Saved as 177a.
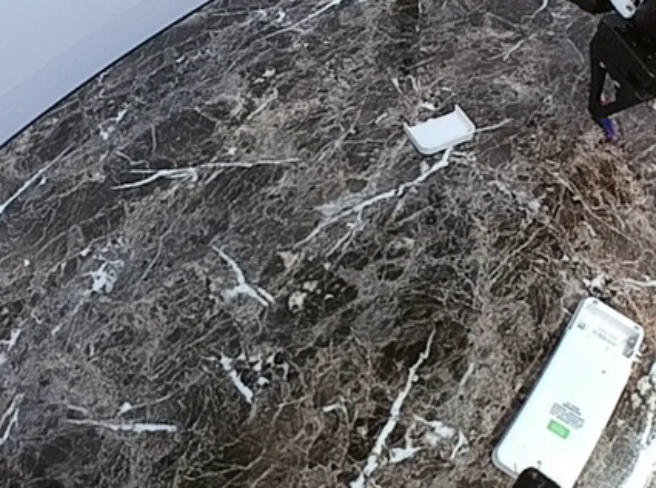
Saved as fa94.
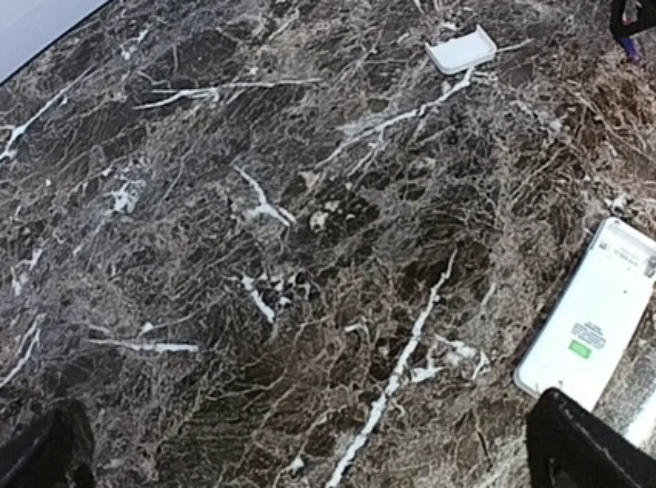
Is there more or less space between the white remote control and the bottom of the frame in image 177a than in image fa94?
less
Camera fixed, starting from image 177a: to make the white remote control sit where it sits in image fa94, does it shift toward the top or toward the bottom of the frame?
toward the top
